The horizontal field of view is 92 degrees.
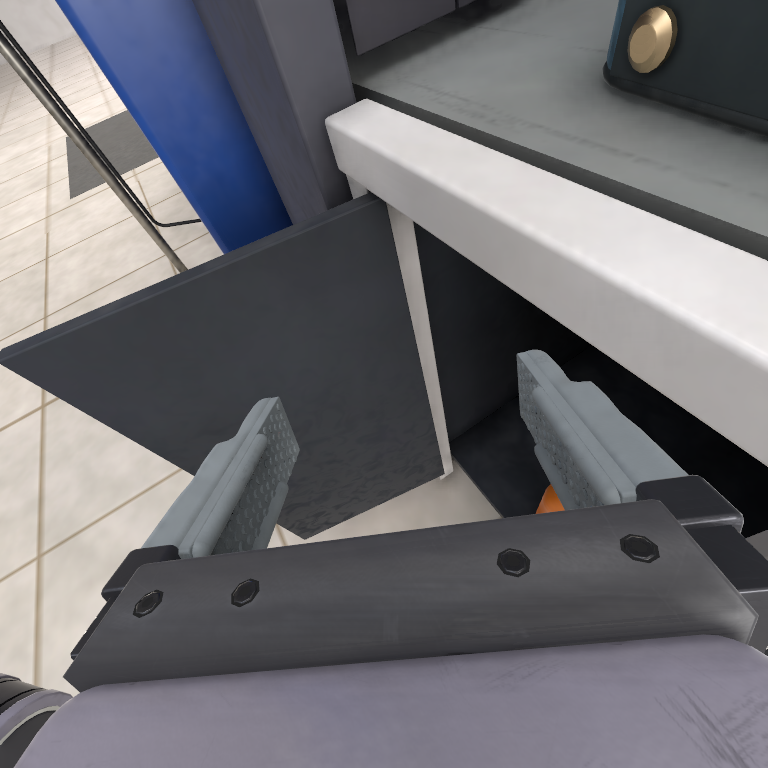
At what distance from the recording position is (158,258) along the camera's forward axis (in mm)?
1768

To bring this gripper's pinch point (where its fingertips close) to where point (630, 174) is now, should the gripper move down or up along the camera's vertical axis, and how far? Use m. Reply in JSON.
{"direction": "up", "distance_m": 0.110}

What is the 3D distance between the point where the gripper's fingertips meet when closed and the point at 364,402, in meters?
0.35

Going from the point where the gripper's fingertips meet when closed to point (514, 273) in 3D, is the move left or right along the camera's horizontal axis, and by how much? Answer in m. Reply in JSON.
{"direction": "right", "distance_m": 0.062}

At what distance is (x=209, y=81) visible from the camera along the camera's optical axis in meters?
0.41

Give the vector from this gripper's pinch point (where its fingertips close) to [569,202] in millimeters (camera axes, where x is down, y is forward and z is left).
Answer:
(-94, 21, -80)

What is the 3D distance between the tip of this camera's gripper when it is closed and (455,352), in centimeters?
46.3

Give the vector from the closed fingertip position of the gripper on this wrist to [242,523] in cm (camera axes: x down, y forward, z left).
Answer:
(3.3, -4.3, 4.8)

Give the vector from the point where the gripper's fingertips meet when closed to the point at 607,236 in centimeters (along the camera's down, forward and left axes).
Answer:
(-7.1, 0.3, -8.7)

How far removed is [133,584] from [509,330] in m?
0.65

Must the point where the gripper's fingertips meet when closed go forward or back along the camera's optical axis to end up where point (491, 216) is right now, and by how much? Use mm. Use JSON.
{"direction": "forward", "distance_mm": 33}

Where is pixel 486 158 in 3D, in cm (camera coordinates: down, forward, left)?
(-12.8, 21.1, -5.8)

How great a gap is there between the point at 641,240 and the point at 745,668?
0.16m

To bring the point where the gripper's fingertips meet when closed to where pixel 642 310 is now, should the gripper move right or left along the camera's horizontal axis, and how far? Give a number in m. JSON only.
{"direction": "right", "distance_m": 0.091}

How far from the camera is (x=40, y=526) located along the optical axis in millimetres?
1048

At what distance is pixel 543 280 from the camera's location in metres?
0.18

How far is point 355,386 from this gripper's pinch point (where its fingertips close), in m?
0.32

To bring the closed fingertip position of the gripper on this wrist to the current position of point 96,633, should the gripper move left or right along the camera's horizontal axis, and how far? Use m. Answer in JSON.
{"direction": "left", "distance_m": 0.053}

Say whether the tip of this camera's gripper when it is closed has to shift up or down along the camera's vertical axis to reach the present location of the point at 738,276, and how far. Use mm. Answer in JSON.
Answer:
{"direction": "up", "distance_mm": 47}

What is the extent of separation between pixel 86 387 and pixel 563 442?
387 mm
